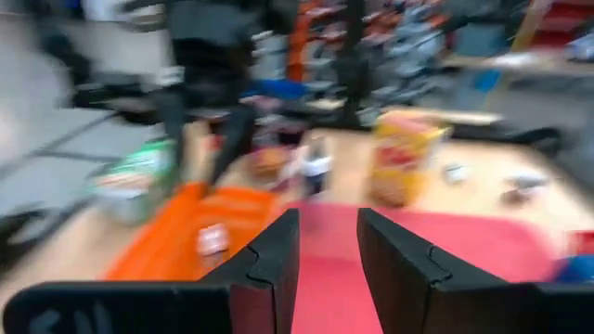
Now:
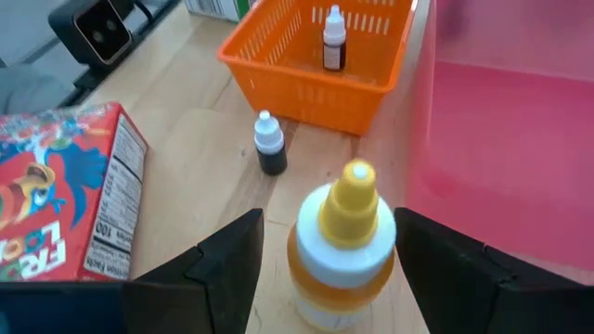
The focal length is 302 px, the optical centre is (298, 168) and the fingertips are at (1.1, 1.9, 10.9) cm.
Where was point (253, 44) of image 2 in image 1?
[133, 270]
